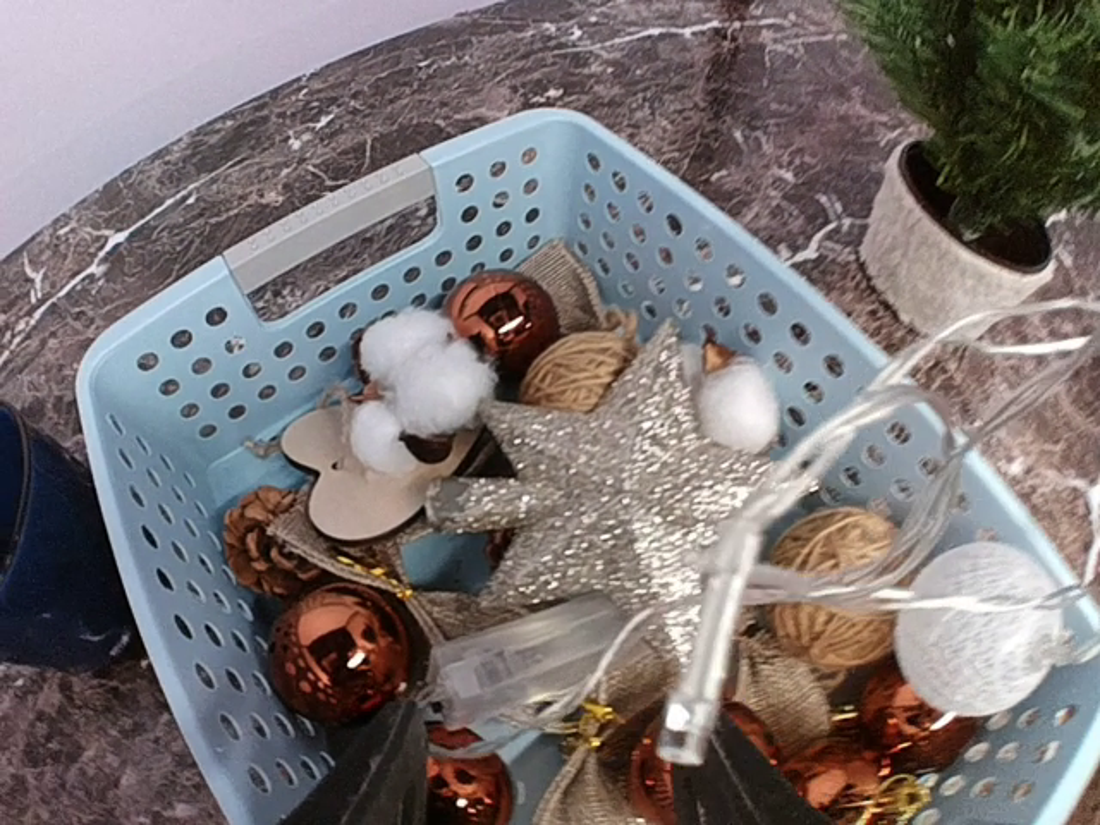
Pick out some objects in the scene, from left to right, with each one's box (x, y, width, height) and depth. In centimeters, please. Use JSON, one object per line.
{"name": "dark blue cup", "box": [0, 402, 136, 268], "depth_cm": 14.3}
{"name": "blue plastic basket", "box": [77, 110, 1023, 715], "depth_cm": 18.6}
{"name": "brown pine cone", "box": [223, 486, 100, 112], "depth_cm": 17.7}
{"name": "shiny copper bauble", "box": [270, 583, 141, 142], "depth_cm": 15.7}
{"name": "wooden ornament", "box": [280, 406, 196, 135], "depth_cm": 18.4}
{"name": "white cotton boll", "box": [349, 400, 69, 76], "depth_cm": 18.6}
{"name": "white cotton boll", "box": [359, 309, 96, 76], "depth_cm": 18.9}
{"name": "white cotton boll", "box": [387, 339, 110, 98], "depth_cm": 18.0}
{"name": "silver glitter star", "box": [428, 323, 340, 337], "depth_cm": 15.8}
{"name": "shiny copper bauble", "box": [447, 272, 113, 108], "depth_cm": 21.3}
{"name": "twine ball", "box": [519, 313, 119, 99], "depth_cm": 18.4}
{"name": "white cotton boll", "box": [681, 342, 22, 50], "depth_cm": 20.8}
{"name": "white cotton boll", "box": [696, 358, 84, 96], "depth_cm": 18.4}
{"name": "twine ball", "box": [772, 507, 125, 163], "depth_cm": 15.9}
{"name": "shiny copper bauble", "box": [782, 739, 107, 83], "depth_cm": 13.8}
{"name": "shiny copper bauble", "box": [859, 660, 121, 113], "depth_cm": 14.1}
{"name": "white round ornament", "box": [895, 541, 167, 176], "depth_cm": 11.6}

